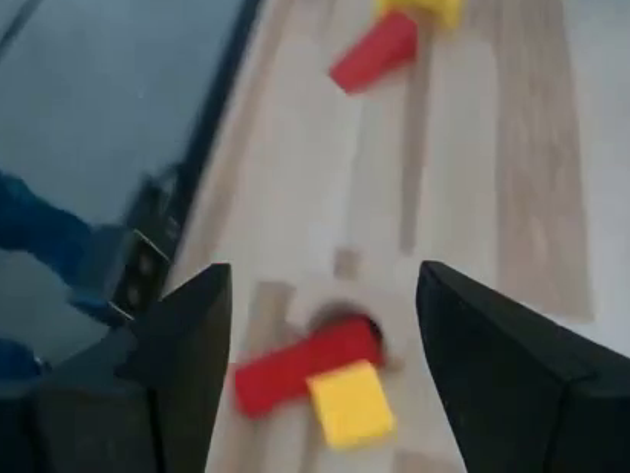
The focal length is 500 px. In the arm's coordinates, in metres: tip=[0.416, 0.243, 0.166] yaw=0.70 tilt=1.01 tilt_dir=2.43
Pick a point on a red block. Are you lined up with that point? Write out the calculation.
Red block: at (269, 380)
Going straight down, the gripper lands at: (378, 422)
Error right in the picture: about -0.051 m
Error up in the picture: about 0.025 m
Picture right, in the arm's axes = (cos(yaw), sin(yaw)) = (cos(0.70), sin(0.70)) = (0.765, 0.644)
Picture up, in the arm's axes = (-sin(yaw), cos(yaw)) = (-0.644, 0.765)
Move = error right * picture right + error up * picture up = -0.051 * (0.765, 0.644) + 0.025 * (-0.644, 0.765) = (-0.055, -0.014) m
Goal = tip + move = (0.416, 0.243) + (-0.055, -0.014) = (0.361, 0.229) m
Length of the move = sqrt((-0.055)^2 + (-0.014)^2) = 0.057 m
Lined up (within 0.02 m)? 0.057 >= 0.02, so no
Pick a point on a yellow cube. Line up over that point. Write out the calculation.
Yellow cube: at (355, 414)
Going straight down, the gripper lands at: (378, 422)
Error right in the picture: about -0.010 m
Error up in the picture: about 0.004 m
Picture right, in the arm's axes = (cos(yaw), sin(yaw)) = (cos(0.70), sin(0.70)) = (0.765, 0.644)
Picture up, in the arm's axes = (-sin(yaw), cos(yaw)) = (-0.644, 0.765)
Move = error right * picture right + error up * picture up = -0.010 * (0.765, 0.644) + 0.004 * (-0.644, 0.765) = (-0.010, -0.003) m
Goal = tip + move = (0.416, 0.243) + (-0.010, -0.003) = (0.406, 0.240) m
Length of the move = sqrt((-0.010)^2 + (-0.003)^2) = 0.010 m
Lined up before moving (within 0.02 m)? 0.010 < 0.02, so yes
